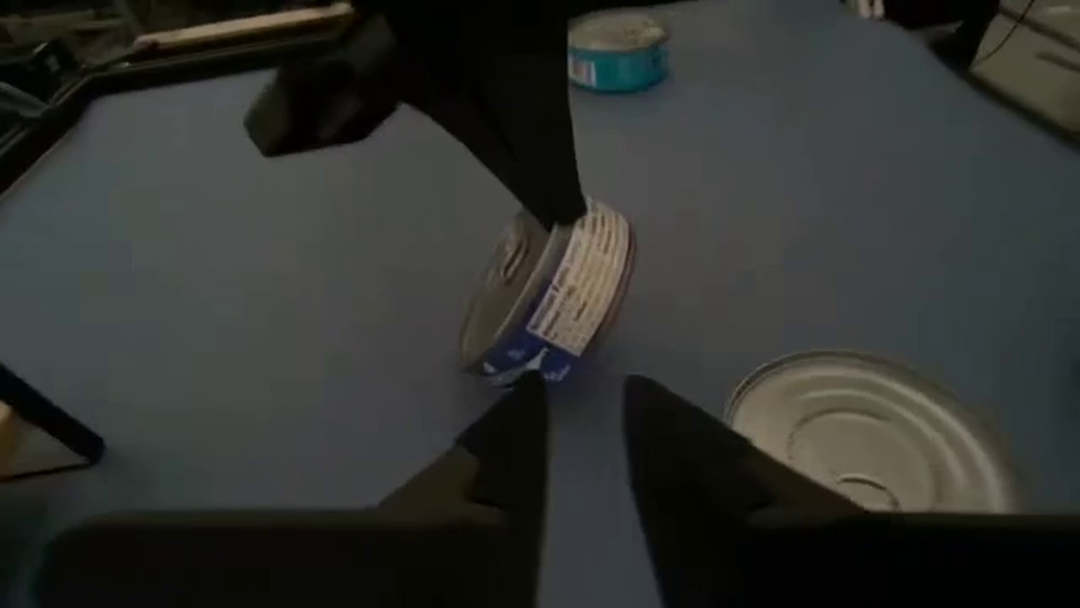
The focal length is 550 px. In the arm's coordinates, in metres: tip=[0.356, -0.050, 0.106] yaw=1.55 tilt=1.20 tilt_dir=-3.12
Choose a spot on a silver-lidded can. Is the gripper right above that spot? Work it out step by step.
Silver-lidded can: pixel (552, 289)
Going straight down, the gripper lands at: (609, 605)
Offset right in the image: about -0.010 m
Offset up in the image: about 0.070 m
Image right, in the arm's axes = (cos(yaw), sin(yaw)) = (cos(1.55), sin(1.55)) = (0.021, 1.000)
Image up, in the arm's axes = (-sin(yaw), cos(yaw)) = (-1.000, 0.021)
Move = offset right * image right + offset up * image up = -0.010 * (0.021, 1.000) + 0.070 * (-1.000, 0.021) = (-0.070, -0.009) m
Goal = tip + move = (0.356, -0.050) + (-0.070, -0.009) = (0.286, -0.059) m
Distance to move = sqrt((-0.070)^2 + (-0.009)^2) = 0.071 m
Lined up (within 0.02 m)? 0.071 >= 0.02, so no
